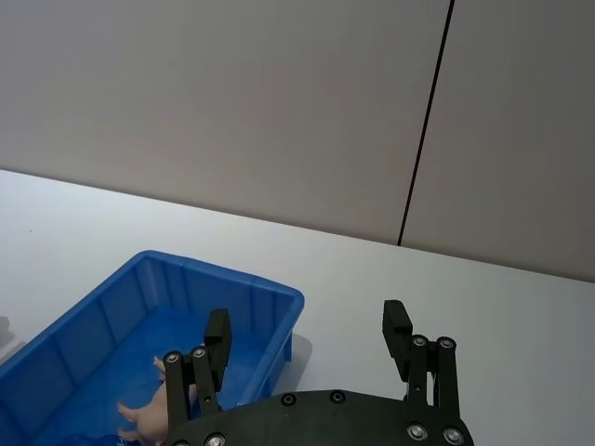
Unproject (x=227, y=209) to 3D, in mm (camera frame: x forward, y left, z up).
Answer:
(574, 107, 22)

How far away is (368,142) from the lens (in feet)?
1.520

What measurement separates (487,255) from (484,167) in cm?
12.9

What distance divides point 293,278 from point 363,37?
0.290 meters

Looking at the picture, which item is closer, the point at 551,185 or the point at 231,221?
the point at 551,185

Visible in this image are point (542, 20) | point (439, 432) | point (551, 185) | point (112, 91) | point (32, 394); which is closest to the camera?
point (439, 432)

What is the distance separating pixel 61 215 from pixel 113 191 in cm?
8.8

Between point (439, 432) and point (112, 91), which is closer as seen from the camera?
point (439, 432)

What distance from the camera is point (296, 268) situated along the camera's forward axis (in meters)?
0.468

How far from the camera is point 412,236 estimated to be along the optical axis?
0.514 metres

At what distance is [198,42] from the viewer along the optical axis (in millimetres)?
457

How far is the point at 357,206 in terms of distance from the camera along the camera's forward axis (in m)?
0.514

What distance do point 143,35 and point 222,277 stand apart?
34.5 centimetres

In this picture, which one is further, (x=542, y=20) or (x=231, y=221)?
(x=231, y=221)

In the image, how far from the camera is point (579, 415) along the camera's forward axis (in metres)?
0.319

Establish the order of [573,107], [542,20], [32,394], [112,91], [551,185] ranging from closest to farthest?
[32,394] → [542,20] → [573,107] → [551,185] → [112,91]

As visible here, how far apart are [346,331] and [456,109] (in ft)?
0.915

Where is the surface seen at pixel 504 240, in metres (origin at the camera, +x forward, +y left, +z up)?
(0.479, -0.275, -0.022)

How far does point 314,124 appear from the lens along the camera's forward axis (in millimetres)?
471

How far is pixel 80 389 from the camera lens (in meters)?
0.312

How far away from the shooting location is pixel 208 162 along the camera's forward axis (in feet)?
1.772

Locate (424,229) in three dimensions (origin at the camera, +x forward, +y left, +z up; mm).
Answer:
(504, -178, -8)

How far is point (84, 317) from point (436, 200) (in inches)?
16.36
